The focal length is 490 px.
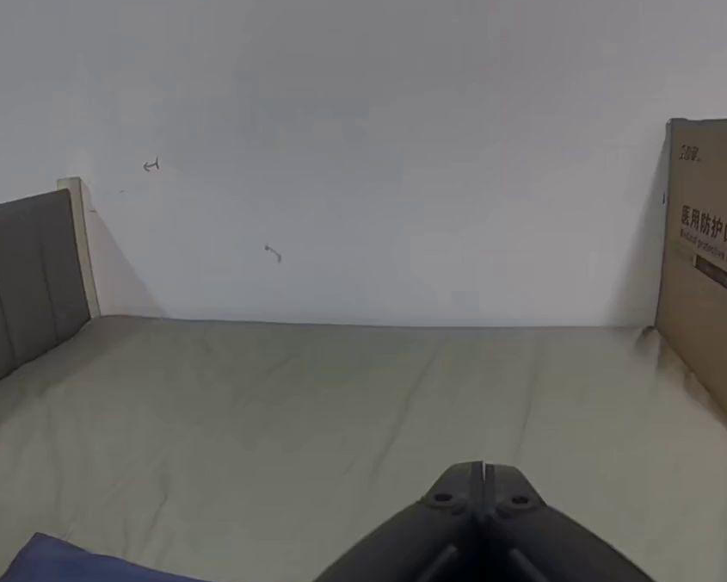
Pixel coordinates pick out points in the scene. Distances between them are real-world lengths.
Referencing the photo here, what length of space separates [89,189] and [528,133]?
117.6cm

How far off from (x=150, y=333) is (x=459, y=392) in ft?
2.586

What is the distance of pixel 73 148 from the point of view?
123.4 centimetres

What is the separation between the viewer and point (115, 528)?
53.5 cm

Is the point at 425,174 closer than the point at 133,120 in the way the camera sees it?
Yes

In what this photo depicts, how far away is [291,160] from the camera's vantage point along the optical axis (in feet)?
3.652

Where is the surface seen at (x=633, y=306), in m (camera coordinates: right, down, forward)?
(0.638, 0.044, 1.041)

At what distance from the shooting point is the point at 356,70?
1.019m

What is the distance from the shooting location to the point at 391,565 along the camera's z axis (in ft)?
0.251

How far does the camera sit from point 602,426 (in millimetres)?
672

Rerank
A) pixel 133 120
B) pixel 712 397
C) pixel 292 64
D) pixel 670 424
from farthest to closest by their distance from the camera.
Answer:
pixel 133 120 > pixel 292 64 > pixel 712 397 > pixel 670 424

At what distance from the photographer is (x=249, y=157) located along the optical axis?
3.716ft

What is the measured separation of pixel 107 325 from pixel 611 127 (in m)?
1.359

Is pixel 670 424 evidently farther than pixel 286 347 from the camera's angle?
No

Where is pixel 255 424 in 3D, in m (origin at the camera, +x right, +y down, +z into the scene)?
(-0.180, 0.212, 0.772)

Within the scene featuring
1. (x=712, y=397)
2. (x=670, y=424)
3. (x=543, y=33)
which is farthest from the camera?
(x=543, y=33)

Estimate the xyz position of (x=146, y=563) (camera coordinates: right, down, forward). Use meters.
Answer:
(-0.263, 0.306, 0.485)

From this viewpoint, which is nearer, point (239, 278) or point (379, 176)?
point (379, 176)

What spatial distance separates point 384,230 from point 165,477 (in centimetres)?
70.5

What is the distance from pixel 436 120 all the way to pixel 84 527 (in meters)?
0.976

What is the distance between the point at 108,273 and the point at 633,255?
139.7 centimetres

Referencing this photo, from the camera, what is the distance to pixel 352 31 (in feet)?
3.262

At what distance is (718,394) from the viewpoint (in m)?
0.687
